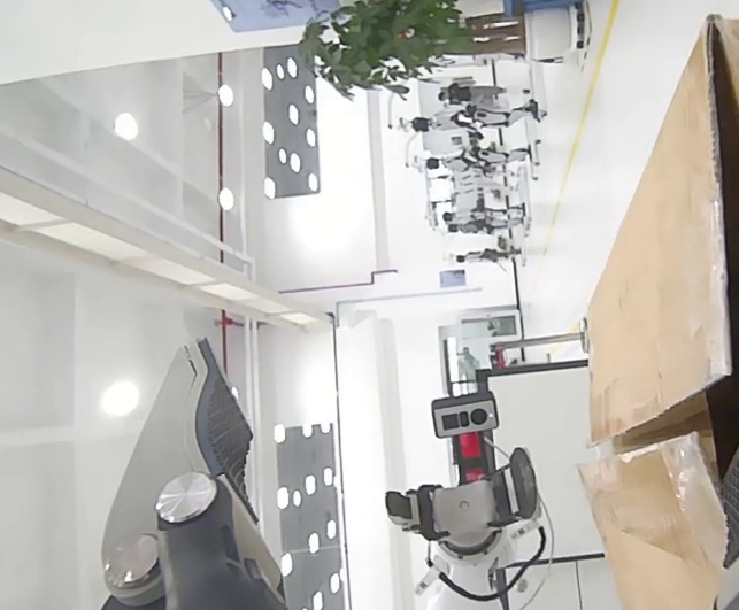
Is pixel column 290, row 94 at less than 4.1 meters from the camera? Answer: No
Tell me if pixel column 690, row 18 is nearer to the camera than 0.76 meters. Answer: No
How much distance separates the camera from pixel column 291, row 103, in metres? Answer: Estimated at 8.44 meters.
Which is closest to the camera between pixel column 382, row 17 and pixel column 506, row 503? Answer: pixel column 506, row 503
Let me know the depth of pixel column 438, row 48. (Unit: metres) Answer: Roughly 3.32 meters from the viewpoint.
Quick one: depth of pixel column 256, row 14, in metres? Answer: Estimated at 3.74 meters.
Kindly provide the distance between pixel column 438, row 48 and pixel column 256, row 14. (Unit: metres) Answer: Close to 1.24 meters.
